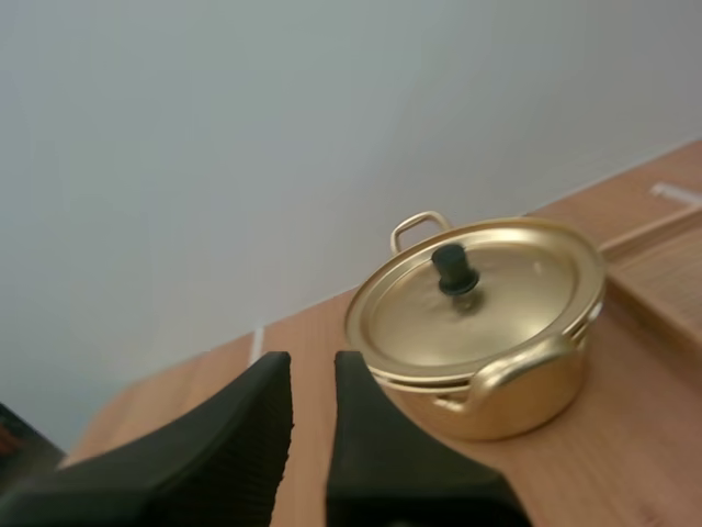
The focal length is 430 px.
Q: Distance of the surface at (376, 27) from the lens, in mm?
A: 387 millimetres.
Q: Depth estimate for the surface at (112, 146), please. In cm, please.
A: 40.7 centimetres.
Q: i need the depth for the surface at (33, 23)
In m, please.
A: 0.358 metres.
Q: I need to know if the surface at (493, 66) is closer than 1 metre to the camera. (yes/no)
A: Yes.
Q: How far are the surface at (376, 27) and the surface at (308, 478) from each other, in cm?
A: 37.7 centimetres.
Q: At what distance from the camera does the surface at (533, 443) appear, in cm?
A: 27.3 centimetres.
